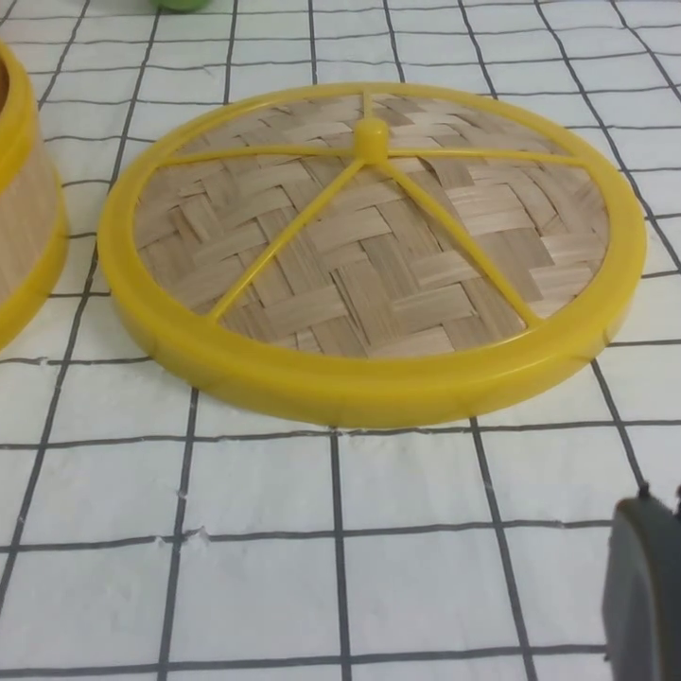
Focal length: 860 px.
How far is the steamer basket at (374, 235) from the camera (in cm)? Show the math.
Physical span ≈ 20.7 cm
Edge pixels: (99, 255), (643, 255)
Apparent span = 643 − 99 = 544 px
Depth = focal length × physical span ÷ apparent span = 860 × 20.7 ÷ 544 = 32.7 cm
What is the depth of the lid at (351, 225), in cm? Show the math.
Physical span ≈ 18.7 cm
Edge pixels: (133, 225), (608, 225)
Apparent span = 608 − 133 = 475 px
Depth = focal length × physical span ÷ apparent span = 860 × 18.7 ÷ 475 = 33.9 cm
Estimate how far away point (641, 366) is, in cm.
30.5
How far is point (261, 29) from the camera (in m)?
0.52
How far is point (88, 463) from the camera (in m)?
0.28
